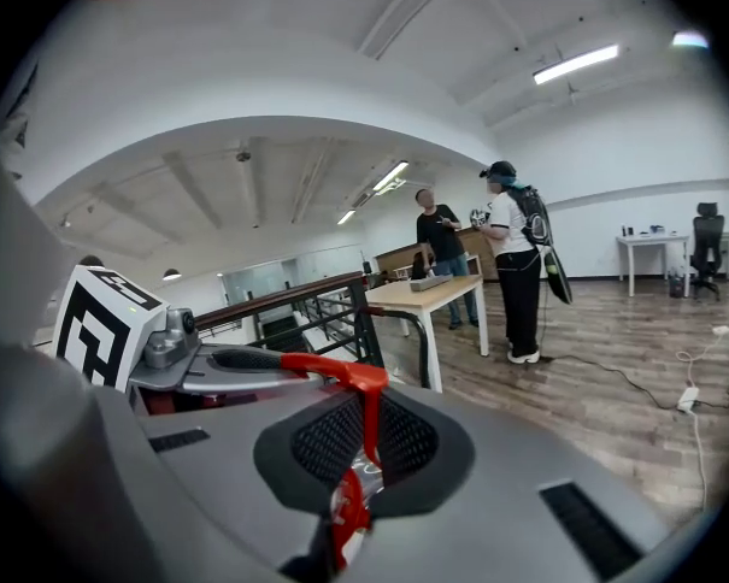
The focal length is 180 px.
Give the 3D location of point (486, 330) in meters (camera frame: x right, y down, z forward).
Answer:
(1.069, 0.344, 1.395)

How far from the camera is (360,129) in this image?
1160 mm

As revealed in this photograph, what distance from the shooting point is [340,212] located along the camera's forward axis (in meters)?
6.350

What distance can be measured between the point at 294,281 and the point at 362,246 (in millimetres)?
2817

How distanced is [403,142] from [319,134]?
805 millimetres

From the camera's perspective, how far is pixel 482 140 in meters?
2.114

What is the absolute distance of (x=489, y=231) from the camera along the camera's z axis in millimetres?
1104

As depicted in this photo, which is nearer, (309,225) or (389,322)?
(389,322)

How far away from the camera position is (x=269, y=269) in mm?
6106

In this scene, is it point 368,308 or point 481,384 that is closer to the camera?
point 368,308

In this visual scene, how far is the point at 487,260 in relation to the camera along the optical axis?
3.688 metres

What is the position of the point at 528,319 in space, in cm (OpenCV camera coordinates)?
(123.9, 21.2, 108.1)

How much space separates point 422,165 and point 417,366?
441.2 cm

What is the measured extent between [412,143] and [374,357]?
1.975 metres

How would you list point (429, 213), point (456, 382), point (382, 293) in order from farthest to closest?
point (429, 213)
point (382, 293)
point (456, 382)

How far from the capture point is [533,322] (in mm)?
1069

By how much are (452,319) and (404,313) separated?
198.8 centimetres

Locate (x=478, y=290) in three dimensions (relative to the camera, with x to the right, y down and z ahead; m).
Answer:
(0.940, -0.006, 1.341)

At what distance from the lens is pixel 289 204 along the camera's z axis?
4.925 m

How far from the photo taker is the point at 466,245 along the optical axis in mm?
4013

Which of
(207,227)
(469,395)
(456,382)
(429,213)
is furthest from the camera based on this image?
(207,227)

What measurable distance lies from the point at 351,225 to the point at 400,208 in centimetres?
199.2

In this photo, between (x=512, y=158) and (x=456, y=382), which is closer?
(x=456, y=382)
